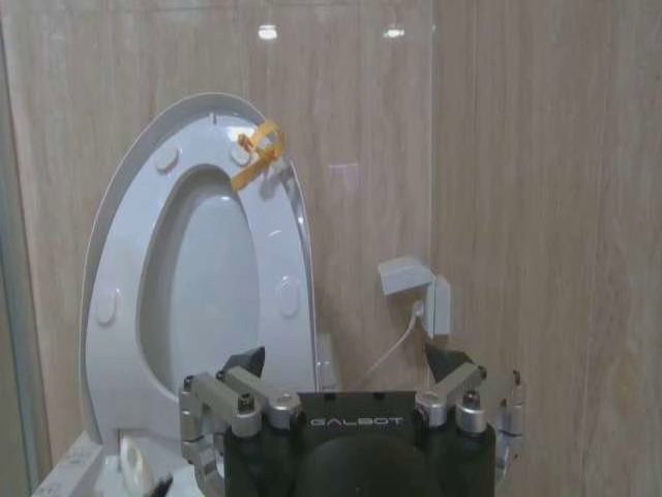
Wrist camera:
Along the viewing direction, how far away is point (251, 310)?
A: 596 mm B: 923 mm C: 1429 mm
A
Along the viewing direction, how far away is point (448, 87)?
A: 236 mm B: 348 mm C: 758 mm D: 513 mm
C
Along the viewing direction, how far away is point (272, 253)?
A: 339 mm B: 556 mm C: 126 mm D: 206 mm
B
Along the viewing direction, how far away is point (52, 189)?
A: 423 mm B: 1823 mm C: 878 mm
C
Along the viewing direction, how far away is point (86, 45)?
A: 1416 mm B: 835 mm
B
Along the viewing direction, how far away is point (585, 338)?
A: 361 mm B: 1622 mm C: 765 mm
A
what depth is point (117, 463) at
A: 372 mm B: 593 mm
B
